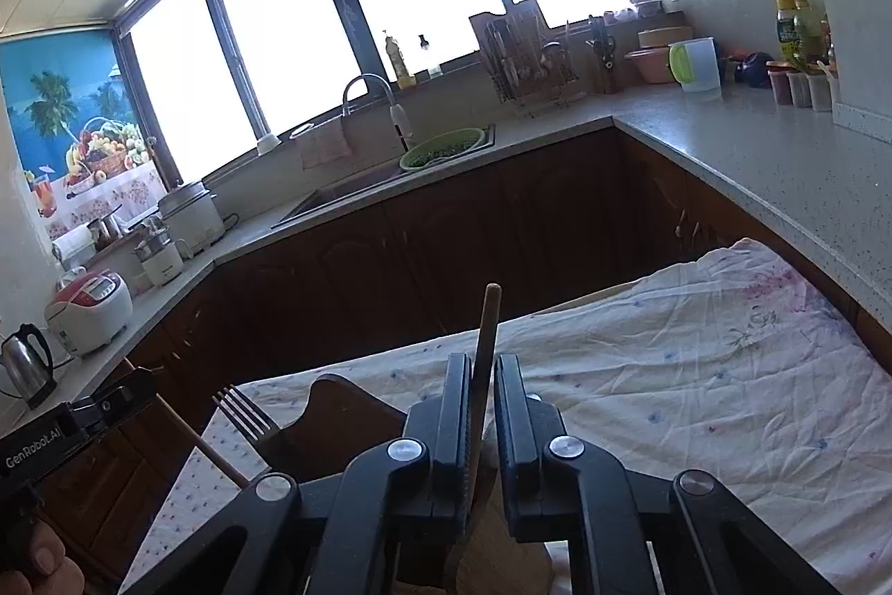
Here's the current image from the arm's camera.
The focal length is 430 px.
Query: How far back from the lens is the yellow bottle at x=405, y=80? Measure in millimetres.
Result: 1596 mm
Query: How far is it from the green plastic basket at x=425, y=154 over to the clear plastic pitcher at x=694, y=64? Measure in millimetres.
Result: 892 mm
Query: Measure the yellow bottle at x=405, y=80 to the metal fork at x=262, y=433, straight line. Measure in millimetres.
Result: 1606 mm
